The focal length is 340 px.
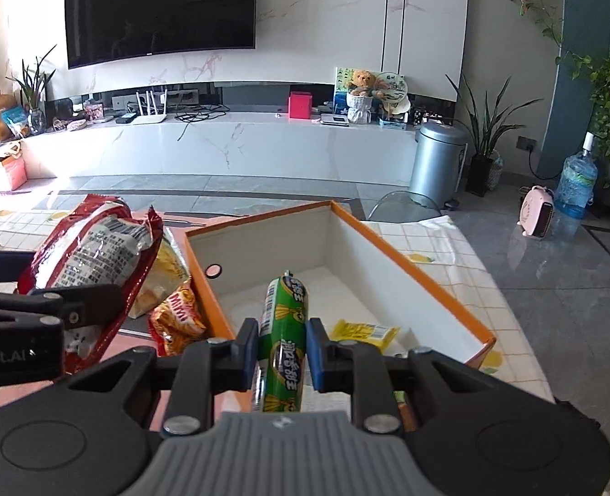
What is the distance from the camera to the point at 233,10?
4.773ft

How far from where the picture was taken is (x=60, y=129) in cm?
171.1

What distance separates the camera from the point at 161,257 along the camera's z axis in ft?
1.405

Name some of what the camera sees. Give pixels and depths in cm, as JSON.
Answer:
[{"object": "orange box", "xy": [422, 278], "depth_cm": 36.4}, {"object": "green sausage stick", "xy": [284, 340], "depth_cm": 13.0}]

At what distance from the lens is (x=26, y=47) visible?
145.0 centimetres

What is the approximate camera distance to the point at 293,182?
1.821 metres

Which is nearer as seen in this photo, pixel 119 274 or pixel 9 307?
pixel 9 307

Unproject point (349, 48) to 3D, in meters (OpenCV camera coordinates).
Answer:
(0.267, -1.122, 1.681)

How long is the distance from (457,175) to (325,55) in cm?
97.9

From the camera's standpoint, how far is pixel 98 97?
1.803 metres

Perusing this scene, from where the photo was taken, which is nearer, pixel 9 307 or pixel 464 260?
pixel 9 307

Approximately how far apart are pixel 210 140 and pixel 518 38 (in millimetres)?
2039

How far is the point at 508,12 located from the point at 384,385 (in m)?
2.406

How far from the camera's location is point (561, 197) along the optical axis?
6.019ft

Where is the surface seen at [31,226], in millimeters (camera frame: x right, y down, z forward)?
(-619, -48, 593)

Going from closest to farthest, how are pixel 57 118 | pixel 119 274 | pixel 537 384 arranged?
pixel 119 274 → pixel 537 384 → pixel 57 118

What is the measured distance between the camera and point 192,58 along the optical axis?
169.7 cm

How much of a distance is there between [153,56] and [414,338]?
2064 mm
